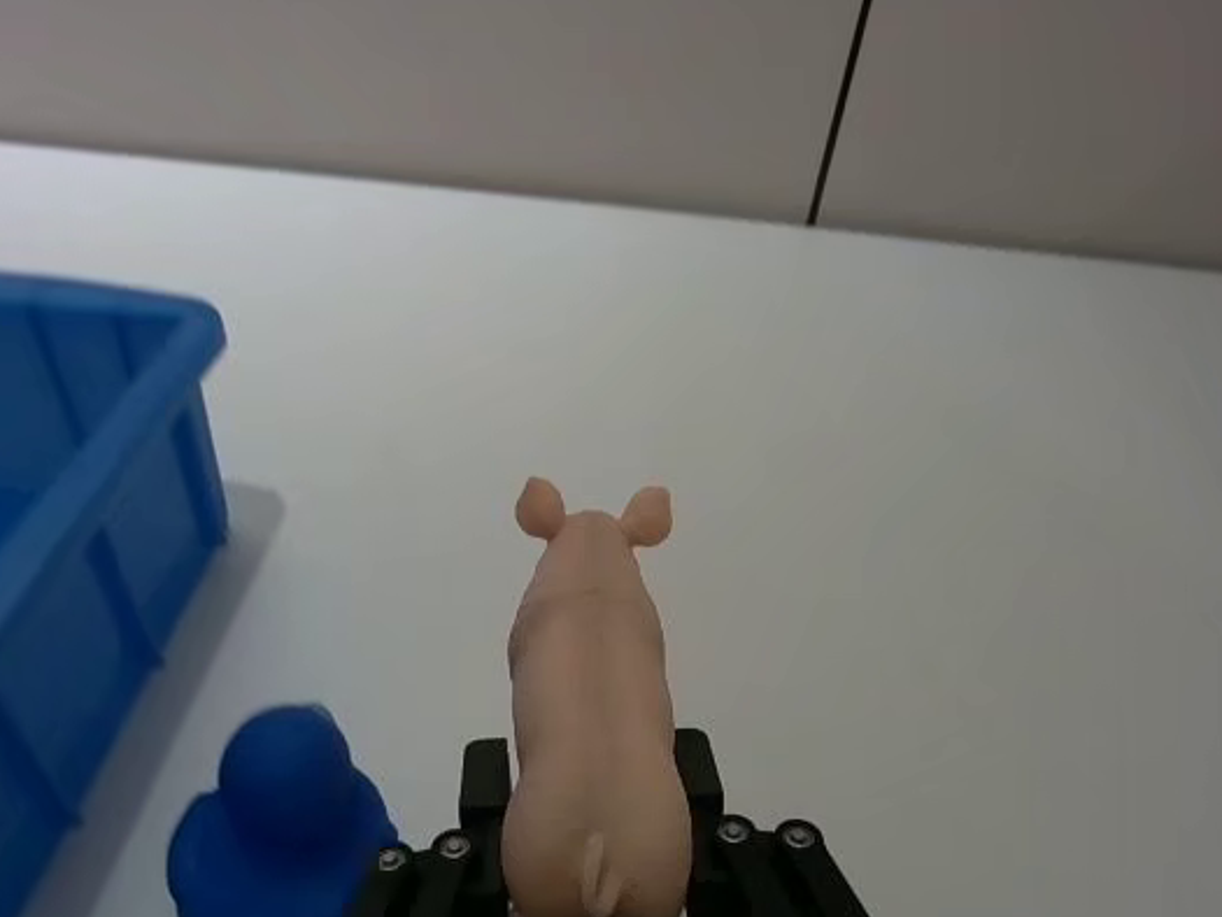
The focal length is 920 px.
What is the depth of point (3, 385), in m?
0.260
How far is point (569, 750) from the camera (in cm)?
14.5
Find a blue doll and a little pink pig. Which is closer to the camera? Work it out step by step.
Blue doll: at (275, 836), depth ≈ 17.8 cm
Little pink pig: at (590, 673), depth ≈ 15.3 cm
Comparison: 15.3 < 17.8
Answer: little pink pig
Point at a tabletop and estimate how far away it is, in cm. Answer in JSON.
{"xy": [985, 438], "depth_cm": 34.8}
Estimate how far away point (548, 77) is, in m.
0.442
